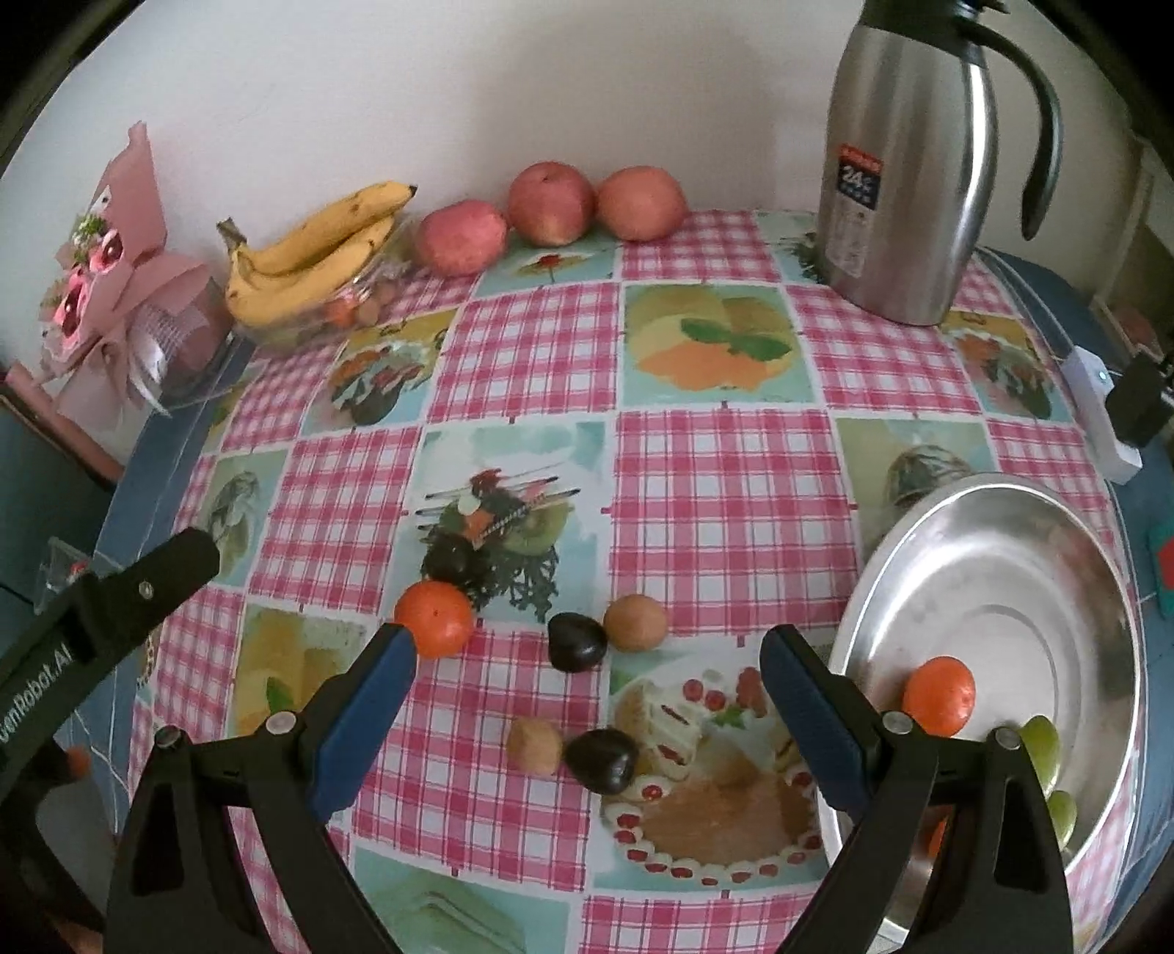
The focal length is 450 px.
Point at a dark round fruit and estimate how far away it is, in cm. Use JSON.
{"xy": [577, 641], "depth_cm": 17.8}
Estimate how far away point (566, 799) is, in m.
0.164
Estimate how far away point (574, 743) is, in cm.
16.3
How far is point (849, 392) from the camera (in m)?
0.226
